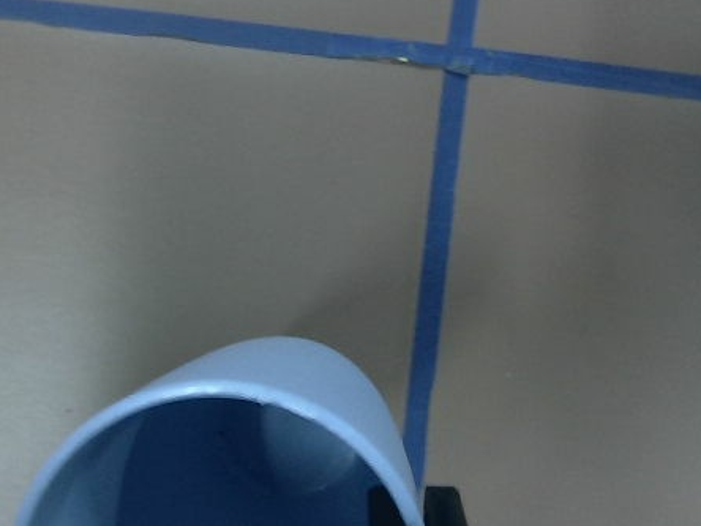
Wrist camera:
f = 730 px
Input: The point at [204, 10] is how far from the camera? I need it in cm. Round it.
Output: 25cm
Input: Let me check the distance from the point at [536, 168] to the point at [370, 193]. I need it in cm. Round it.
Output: 6cm
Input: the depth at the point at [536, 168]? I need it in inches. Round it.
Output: 10in
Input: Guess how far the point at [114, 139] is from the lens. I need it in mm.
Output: 247mm
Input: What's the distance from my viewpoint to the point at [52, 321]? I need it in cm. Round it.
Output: 24cm
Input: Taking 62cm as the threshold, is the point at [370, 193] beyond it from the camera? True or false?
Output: False
